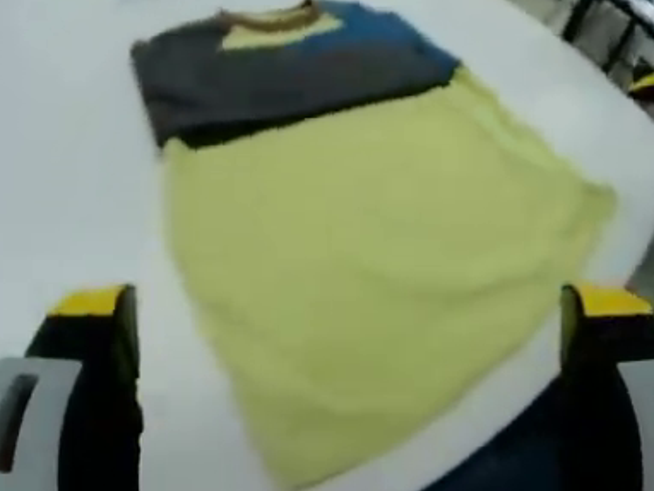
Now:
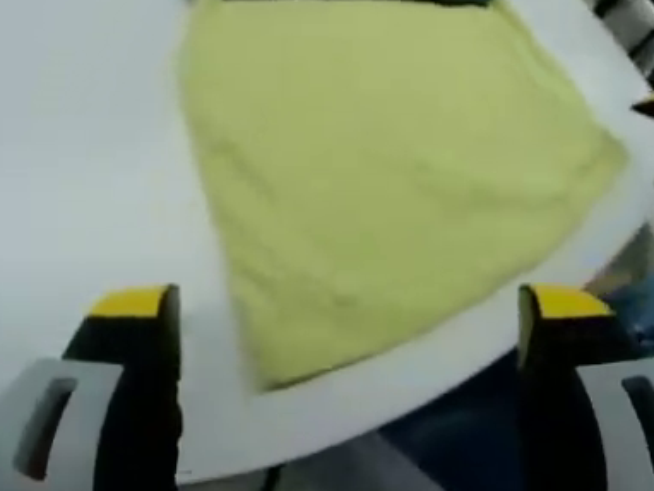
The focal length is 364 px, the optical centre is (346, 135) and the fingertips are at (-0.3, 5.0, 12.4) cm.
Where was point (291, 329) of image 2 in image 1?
[300, 441]
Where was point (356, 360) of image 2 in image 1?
[361, 462]
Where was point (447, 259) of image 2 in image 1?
[432, 362]
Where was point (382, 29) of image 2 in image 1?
[347, 147]
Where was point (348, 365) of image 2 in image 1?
[355, 466]
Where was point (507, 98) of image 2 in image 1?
[480, 184]
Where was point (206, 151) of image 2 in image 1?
[200, 306]
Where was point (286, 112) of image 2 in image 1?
[266, 261]
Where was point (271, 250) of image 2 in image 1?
[271, 384]
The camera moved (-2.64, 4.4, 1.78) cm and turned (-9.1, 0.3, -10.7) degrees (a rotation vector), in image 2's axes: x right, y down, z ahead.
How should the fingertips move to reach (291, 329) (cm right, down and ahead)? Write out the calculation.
In image 1: (300, 441)
Lens distortion: too large to triangulate
Depth by eye ≈ 13.4 cm
Right of the camera ≈ -2.3 cm
Down from the camera ≈ 8.1 cm
Offset = (right, down, depth) − fingertips = (-2.3, 8.1, 13.4) − (-0.3, 5.0, 12.4) = (-2.0, 3.1, 1.0) cm
Between the fingers? no
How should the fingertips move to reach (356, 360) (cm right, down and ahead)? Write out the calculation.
In image 1: (361, 462)
Lens distortion: too large to triangulate
Depth by eye ≈ 13.5 cm
Right of the camera ≈ 0.4 cm
Down from the camera ≈ 9.7 cm
Offset = (right, down, depth) − fingertips = (0.4, 9.7, 13.5) − (-0.3, 5.0, 12.4) = (0.7, 4.7, 1.1) cm
Between the fingers? no
